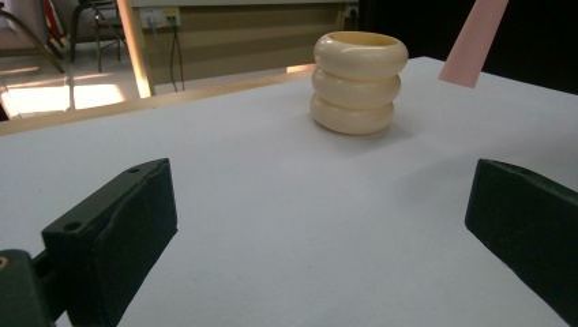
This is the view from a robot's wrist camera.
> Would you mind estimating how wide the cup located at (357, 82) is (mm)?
Approximately 97 millimetres.
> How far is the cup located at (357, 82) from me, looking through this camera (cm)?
Approximately 31.3 centimetres.
